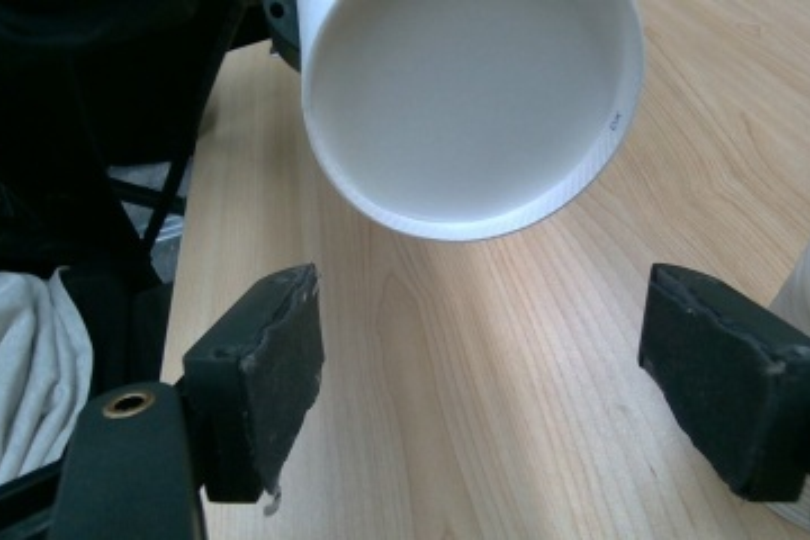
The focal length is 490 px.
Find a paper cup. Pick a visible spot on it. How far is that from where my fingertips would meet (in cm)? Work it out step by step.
Where the fingertips would meet: at (481, 298), depth ≈ 11.2 cm
Paper cup: at (471, 95), depth ≈ 8.7 cm
Ahead = object depth - fingertip depth = 8.7 - 11.2 = -2.5 cm
Right of the fingertips ≈ -0.4 cm
Down from the fingertips ≈ -3.7 cm
Total distance = sqrt(ahead^2 + right^2 + down^2) = sqrt((-2.5)^2 + (-0.4)^2 + (-3.7)^2) = 4.5 cm
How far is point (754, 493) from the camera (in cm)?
6.9
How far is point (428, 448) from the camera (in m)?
0.202
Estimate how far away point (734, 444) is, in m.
0.071
